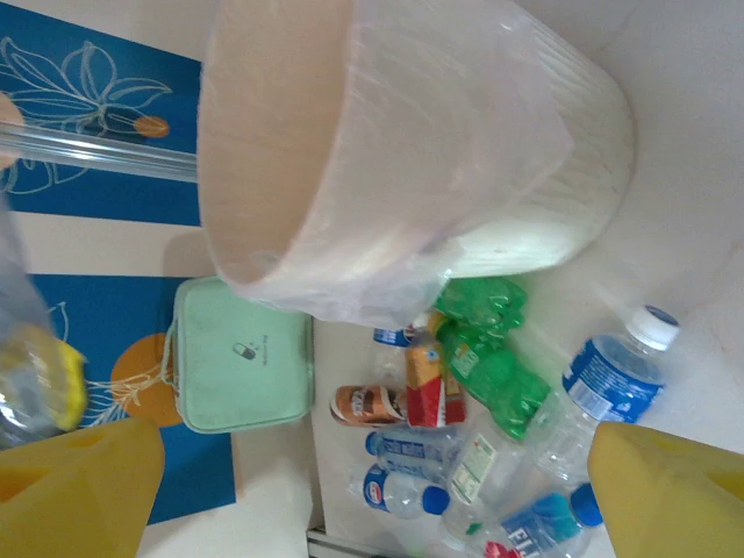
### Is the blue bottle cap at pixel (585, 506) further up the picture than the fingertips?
No.

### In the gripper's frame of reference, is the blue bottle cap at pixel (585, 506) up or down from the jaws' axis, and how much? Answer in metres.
The gripper should go 0.259 m down.

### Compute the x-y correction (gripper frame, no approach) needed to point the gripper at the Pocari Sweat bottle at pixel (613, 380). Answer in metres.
Go 0.178 m right and 0.147 m down.

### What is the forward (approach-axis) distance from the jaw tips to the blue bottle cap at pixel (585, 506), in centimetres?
18.0 cm from the fingertips.

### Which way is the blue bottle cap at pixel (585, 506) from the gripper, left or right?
Looks like right.

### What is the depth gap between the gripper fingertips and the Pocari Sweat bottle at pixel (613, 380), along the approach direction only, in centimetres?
20.1 cm ahead.

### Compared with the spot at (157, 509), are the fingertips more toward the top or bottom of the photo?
The fingertips are nearer the top of the photo than the spot at (157, 509).

